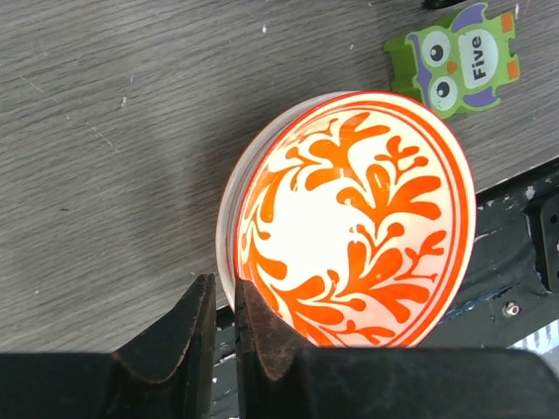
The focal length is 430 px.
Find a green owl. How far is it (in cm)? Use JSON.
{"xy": [456, 61], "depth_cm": 22.3}
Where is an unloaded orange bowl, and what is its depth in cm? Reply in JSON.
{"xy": [345, 232], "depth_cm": 20.1}
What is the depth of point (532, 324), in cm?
29.8
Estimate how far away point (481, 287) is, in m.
0.281
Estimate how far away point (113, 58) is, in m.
0.194
